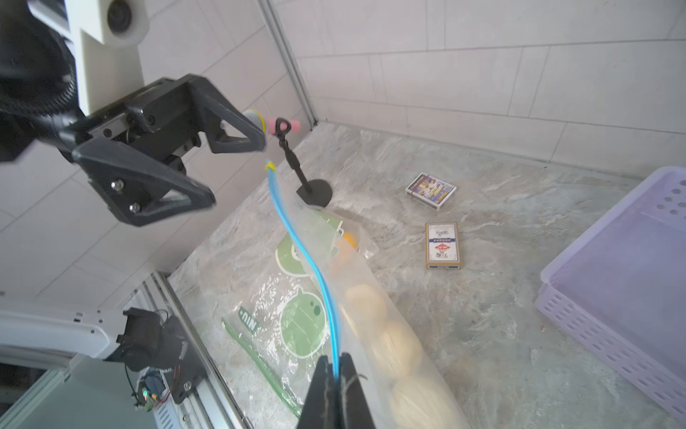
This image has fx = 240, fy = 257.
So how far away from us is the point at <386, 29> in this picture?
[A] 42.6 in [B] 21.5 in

B

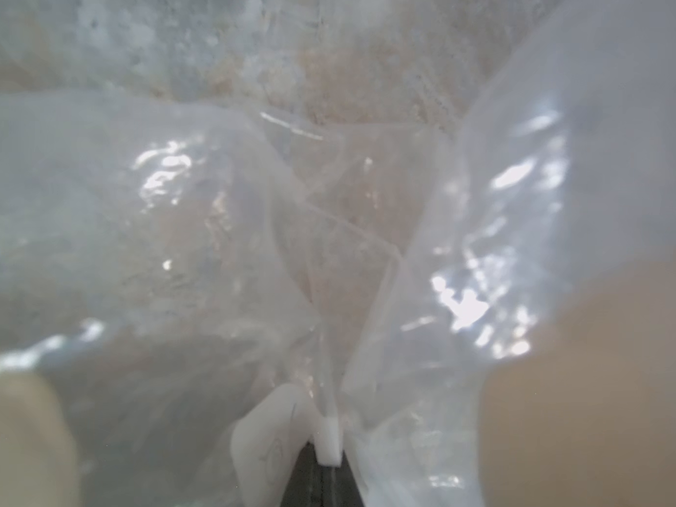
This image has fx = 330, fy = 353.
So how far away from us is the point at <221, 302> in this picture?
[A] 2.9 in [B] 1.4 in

A

